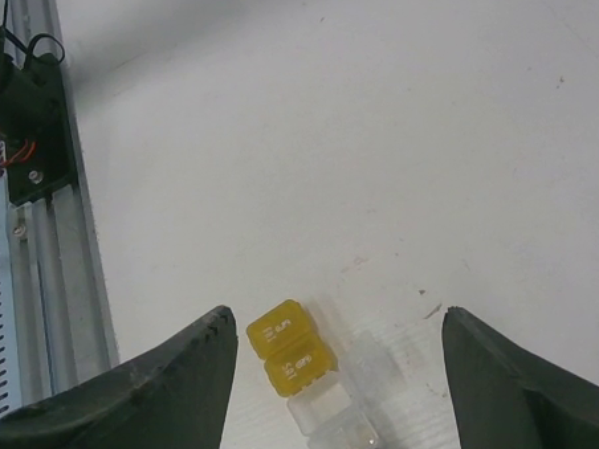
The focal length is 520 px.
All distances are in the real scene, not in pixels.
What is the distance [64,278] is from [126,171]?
0.371 ft

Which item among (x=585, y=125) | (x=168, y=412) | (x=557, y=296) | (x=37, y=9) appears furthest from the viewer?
(x=37, y=9)

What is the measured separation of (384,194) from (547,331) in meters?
0.157

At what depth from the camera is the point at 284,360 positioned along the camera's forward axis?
0.337 m

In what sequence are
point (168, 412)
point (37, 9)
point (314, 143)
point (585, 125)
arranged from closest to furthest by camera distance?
point (168, 412) < point (585, 125) < point (314, 143) < point (37, 9)

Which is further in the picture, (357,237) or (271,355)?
(357,237)

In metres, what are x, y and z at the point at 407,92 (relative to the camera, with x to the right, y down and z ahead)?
(0.093, -0.113, 0.442)

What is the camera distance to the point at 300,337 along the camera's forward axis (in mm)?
341

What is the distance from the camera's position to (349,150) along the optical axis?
0.433 m

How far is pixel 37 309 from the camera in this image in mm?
464

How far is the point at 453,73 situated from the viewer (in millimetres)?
435

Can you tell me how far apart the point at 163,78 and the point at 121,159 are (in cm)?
10.0

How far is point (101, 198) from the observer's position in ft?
1.639

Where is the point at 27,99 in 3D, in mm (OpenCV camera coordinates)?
(-265, -121, 535)

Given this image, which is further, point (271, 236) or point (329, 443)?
point (271, 236)

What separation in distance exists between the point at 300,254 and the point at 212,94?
0.682 feet

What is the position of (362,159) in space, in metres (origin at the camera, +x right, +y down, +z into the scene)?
(0.052, -0.053, 0.424)

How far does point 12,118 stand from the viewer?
53.5 centimetres

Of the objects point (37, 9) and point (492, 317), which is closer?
point (492, 317)

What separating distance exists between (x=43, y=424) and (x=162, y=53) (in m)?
0.558

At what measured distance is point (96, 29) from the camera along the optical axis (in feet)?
2.088

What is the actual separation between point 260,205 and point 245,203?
0.047 feet

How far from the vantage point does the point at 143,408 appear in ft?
0.276
